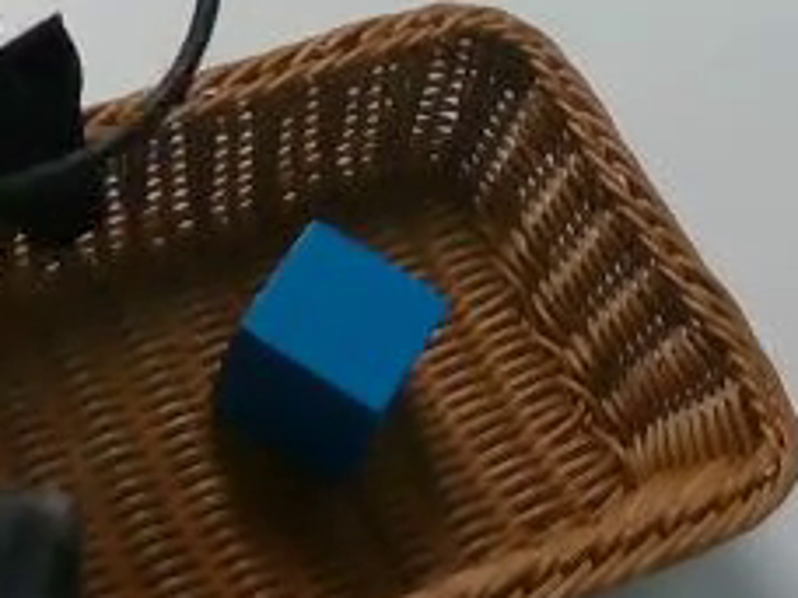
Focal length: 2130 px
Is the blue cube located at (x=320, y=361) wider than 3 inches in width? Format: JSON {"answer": false}
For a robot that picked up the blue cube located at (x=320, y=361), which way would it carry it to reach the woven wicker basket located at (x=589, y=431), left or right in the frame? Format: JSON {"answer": "right"}
